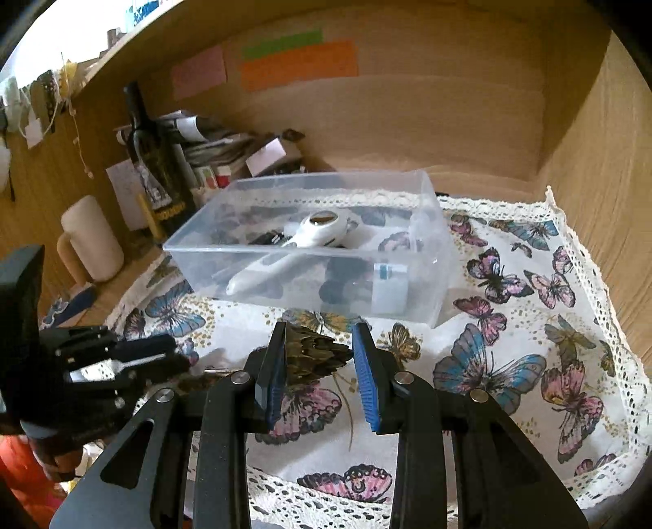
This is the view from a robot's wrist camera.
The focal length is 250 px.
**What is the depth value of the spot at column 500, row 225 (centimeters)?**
28.2 cm

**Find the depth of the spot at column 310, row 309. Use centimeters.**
22.6 cm

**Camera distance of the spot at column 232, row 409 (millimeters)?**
63 mm

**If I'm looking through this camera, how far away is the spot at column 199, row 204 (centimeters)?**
39.8 cm

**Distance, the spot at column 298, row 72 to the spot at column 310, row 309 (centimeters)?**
37.4 cm

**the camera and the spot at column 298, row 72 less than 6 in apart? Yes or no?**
no

